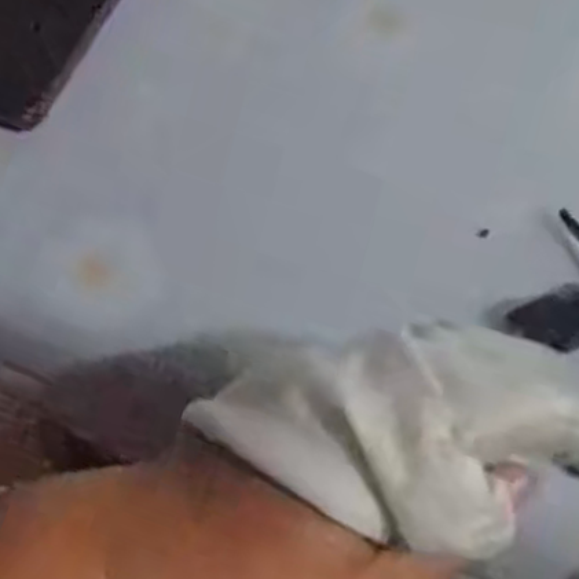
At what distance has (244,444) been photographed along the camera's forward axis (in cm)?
25.5

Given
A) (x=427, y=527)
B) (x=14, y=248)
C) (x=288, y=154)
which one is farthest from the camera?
(x=288, y=154)

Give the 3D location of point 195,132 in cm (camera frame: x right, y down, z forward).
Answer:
(-3.8, -6.3, 40.3)

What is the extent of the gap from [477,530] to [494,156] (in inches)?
8.05

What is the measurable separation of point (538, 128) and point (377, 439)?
218 millimetres

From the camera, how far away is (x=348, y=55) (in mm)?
426

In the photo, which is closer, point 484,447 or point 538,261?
point 484,447

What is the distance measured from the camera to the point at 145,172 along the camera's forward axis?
0.39m

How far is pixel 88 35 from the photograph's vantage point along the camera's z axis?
42.0 cm

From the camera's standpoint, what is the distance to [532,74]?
1.405 ft

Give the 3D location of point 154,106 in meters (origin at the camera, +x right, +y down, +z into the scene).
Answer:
(-0.055, -0.074, 0.405)

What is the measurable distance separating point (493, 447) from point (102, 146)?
0.21 m

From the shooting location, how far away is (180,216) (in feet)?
1.27

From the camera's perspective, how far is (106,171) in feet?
1.28

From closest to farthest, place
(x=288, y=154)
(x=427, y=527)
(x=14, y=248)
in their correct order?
(x=427, y=527) → (x=14, y=248) → (x=288, y=154)

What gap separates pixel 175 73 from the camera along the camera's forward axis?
41.2 cm

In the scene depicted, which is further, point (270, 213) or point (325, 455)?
point (270, 213)

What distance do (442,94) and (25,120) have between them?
170 mm

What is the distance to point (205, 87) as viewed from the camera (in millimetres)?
410

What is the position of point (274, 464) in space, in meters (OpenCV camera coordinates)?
(-0.004, 0.043, 0.250)

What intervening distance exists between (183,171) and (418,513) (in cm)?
19.9

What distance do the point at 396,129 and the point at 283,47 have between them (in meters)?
0.06
